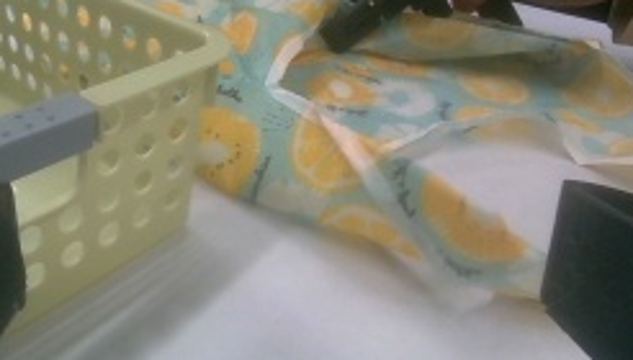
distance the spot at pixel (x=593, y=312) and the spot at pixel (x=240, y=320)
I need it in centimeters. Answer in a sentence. The segment joining the spot at pixel (x=593, y=312) and the spot at pixel (x=240, y=320) has a length of 13.2 cm.
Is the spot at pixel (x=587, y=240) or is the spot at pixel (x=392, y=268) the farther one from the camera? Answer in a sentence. In terms of distance to the camera, between the spot at pixel (x=587, y=240) and the spot at pixel (x=392, y=268) the larger belongs to the spot at pixel (x=392, y=268).
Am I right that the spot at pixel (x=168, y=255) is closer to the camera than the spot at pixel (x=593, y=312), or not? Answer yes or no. No
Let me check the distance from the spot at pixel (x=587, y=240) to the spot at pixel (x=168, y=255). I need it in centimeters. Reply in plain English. Straight-line distance, the spot at pixel (x=587, y=240) to the spot at pixel (x=168, y=255): 16.2 cm.
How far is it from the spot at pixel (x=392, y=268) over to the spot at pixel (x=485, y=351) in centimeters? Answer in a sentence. A straight line from the spot at pixel (x=392, y=268) to the spot at pixel (x=485, y=351) would be 4.6 cm long.
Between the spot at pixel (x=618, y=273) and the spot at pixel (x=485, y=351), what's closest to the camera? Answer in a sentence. Weighing the spot at pixel (x=618, y=273) against the spot at pixel (x=485, y=351) for camera distance, the nearer is the spot at pixel (x=618, y=273).
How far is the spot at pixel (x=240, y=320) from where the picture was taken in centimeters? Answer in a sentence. From where the picture was taken, the spot at pixel (x=240, y=320) is about 19.9 cm away.
